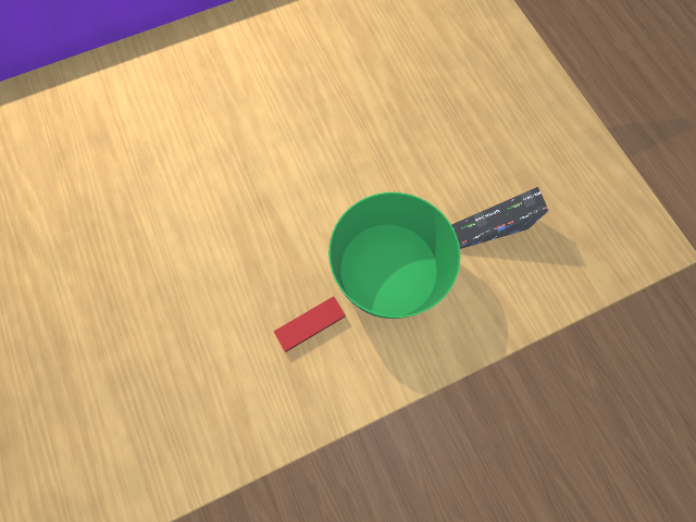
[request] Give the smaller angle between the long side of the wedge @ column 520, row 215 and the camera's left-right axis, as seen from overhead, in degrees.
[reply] around 17°
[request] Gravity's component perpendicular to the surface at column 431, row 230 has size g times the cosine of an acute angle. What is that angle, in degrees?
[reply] around 81°
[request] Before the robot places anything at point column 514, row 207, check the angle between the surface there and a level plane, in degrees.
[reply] around 28°
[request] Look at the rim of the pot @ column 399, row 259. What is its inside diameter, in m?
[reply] around 0.18 m
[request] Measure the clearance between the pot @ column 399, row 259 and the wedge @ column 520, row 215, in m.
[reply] around 0.02 m
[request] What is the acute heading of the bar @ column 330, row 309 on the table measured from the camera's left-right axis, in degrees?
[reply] around 31°
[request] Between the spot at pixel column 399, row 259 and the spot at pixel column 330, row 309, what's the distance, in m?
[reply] around 0.14 m
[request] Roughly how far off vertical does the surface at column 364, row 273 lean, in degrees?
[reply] around 90°
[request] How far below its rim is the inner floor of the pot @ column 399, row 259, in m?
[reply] around 0.09 m
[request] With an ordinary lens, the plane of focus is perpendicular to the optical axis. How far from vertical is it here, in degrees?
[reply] around 73°
